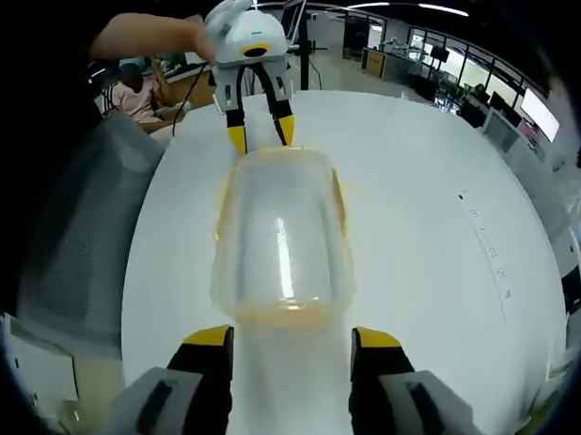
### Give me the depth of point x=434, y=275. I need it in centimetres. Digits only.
20.2

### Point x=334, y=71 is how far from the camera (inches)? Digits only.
129.7

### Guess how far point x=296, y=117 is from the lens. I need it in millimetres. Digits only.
420

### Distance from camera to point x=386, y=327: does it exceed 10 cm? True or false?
True

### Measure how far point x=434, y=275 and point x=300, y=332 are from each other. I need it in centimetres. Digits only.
18.7

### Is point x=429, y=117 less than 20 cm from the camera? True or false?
False

